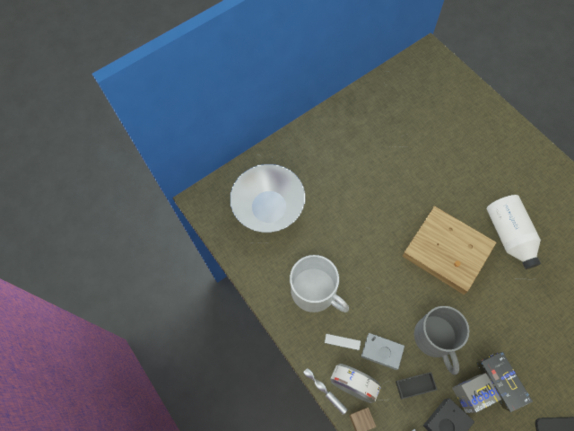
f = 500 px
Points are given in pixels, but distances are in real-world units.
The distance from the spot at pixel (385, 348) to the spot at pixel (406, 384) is 7 centimetres.
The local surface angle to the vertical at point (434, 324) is 90°.
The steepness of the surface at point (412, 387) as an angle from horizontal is 0°.
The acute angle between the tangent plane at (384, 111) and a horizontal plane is 0°.
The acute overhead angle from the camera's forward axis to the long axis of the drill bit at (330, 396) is 41°.
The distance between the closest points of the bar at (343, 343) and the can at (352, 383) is 4 centimetres.
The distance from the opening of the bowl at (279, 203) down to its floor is 5 centimetres.
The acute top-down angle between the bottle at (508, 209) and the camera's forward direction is 11°.
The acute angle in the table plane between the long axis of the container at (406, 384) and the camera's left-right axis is 13°.
